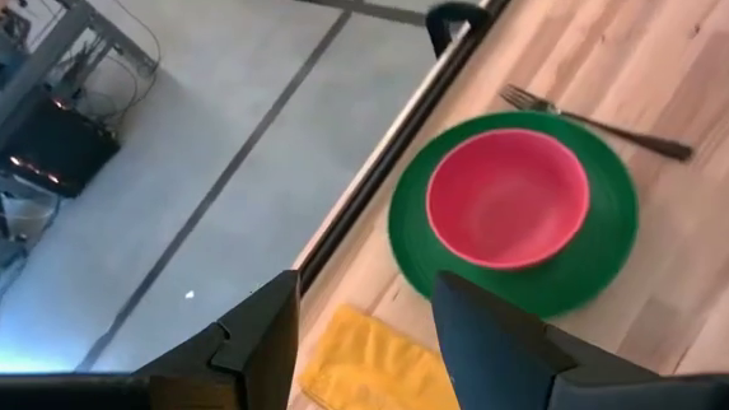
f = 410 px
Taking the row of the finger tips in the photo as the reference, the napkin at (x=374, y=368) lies below it.
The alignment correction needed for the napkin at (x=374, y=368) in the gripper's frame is 3.0 centimeters right and 24.9 centimeters down.
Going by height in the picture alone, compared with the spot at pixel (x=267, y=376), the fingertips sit higher.
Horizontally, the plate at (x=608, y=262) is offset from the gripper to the right.
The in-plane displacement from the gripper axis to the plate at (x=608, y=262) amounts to 24.5 centimeters right and 11.4 centimeters down.
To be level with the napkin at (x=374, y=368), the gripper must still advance 26.9 centimeters.
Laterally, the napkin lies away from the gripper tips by 3.0 centimeters right.
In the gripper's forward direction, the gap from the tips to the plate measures 25.2 centimeters.
